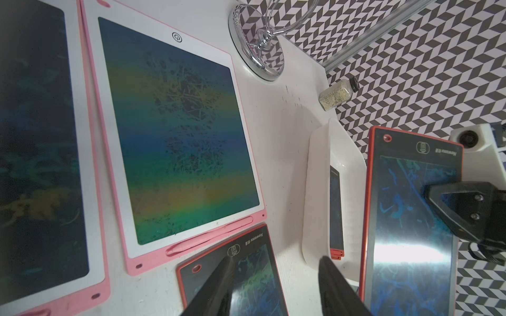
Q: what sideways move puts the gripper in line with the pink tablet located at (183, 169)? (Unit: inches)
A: left: 4.1
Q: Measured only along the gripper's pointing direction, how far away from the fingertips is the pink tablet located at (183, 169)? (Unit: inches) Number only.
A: 5.4
